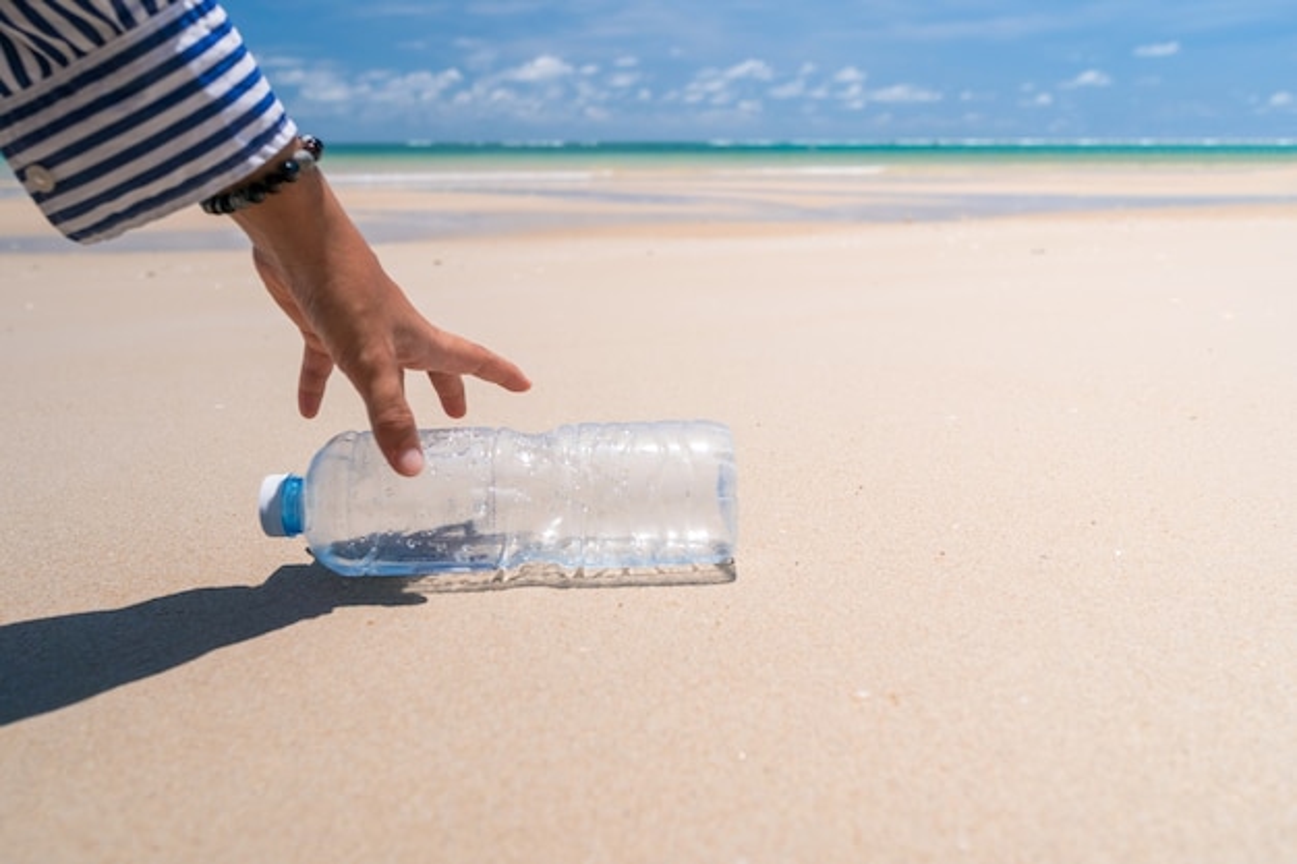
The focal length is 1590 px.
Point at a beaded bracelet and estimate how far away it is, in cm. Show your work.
Location: (268, 181)
Edge pixels: (212, 214), (322, 148)
Size in pixels = sqrt((322 - 212)**2 + (214 - 148)**2) = 128 px
Physical size ~ 6.3 cm
Depth = focal length * physical size / size in pixels = 1590 * 6.3 / 128 = 78.3 cm
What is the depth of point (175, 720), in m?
0.84
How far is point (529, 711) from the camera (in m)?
0.85
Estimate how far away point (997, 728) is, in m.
0.82
